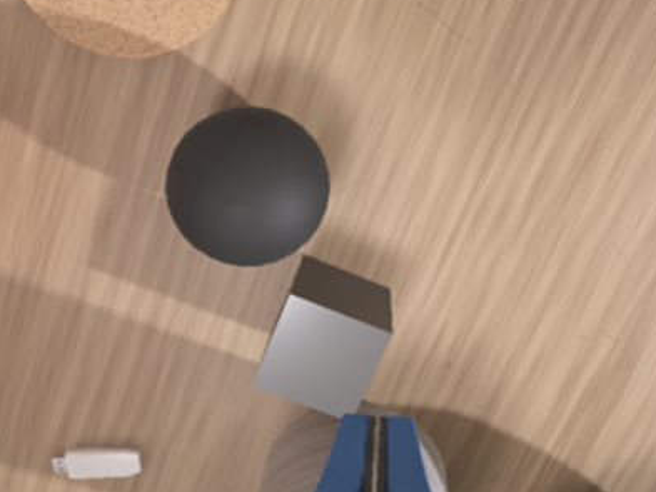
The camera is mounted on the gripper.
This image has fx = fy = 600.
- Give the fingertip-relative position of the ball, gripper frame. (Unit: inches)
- left by 1.6 in, up by 1.5 in, forward by 2.8 in
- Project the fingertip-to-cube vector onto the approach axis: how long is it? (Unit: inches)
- 3.5 in
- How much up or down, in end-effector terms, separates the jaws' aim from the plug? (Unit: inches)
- down by 4.0 in
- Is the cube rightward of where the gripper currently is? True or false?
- false
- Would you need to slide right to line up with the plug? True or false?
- false
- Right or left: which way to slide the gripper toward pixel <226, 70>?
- left
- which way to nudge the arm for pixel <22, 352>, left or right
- left
